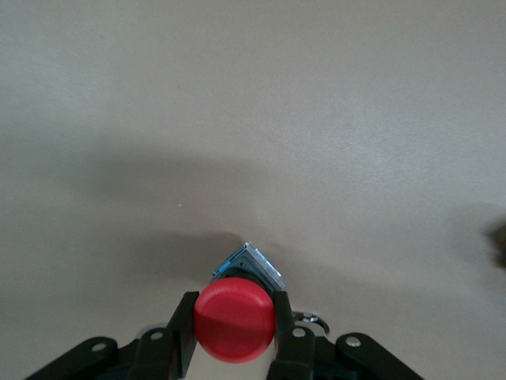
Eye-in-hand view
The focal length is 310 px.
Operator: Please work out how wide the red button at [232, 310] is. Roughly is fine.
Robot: 4 centimetres.
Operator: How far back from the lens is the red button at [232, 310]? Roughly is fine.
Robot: 13 centimetres.
